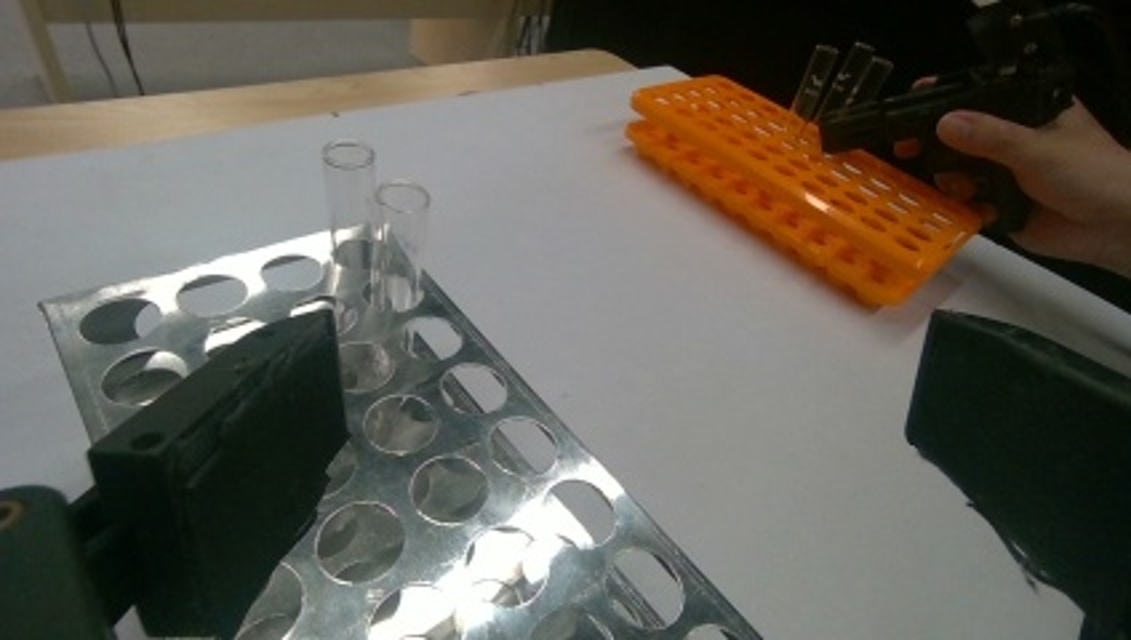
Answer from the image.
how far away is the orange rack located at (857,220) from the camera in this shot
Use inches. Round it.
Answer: 14 in
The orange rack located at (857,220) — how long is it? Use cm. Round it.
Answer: 24 cm
